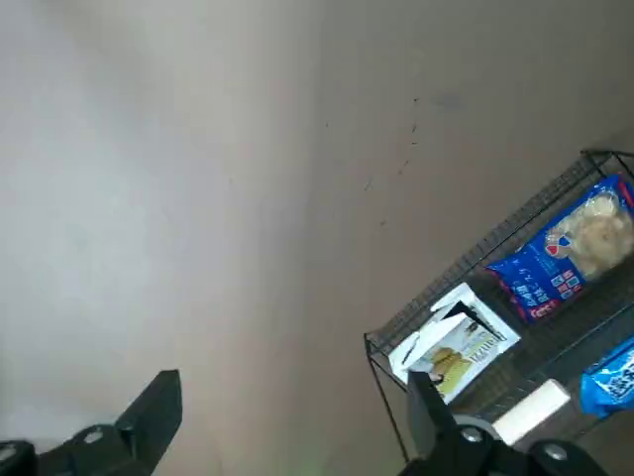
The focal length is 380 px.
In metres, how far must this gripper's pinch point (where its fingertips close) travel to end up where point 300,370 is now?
0.474

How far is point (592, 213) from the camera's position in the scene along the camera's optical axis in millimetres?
483

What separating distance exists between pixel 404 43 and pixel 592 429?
641 mm

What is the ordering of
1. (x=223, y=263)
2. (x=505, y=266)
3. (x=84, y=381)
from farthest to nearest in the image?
(x=84, y=381) > (x=223, y=263) > (x=505, y=266)

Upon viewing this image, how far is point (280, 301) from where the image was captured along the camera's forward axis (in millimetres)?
581

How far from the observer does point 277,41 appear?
1.639 ft

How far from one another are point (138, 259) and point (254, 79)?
31.5 cm

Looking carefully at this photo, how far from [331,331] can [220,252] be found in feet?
0.675

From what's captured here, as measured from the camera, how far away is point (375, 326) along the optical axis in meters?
0.580

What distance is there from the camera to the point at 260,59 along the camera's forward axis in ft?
1.661

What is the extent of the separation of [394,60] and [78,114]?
443 mm

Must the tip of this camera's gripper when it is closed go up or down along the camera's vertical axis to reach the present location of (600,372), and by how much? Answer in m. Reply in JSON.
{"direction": "down", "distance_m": 0.074}

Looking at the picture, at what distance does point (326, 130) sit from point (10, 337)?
610 mm

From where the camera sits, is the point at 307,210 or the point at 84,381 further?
the point at 84,381

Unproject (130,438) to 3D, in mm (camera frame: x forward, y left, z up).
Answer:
(104, 52, -55)

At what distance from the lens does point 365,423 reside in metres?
0.619

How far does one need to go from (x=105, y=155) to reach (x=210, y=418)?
44.7 cm

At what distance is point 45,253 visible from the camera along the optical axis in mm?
587

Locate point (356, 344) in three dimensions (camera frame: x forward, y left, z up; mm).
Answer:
(588, -58, -161)

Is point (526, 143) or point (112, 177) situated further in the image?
point (112, 177)

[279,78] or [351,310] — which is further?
[351,310]

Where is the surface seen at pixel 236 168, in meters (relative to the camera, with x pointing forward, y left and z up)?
(0.540, 0.116, 0.101)

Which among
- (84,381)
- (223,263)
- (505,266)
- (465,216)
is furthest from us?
(84,381)

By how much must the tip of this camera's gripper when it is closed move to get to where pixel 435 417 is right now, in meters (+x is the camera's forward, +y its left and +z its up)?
(-0.050, -0.041, 0.005)

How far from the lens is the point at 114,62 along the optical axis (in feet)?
1.699

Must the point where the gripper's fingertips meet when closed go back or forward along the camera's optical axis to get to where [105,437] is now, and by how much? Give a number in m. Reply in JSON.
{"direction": "back", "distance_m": 0.060}

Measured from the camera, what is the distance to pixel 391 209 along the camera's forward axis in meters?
0.539
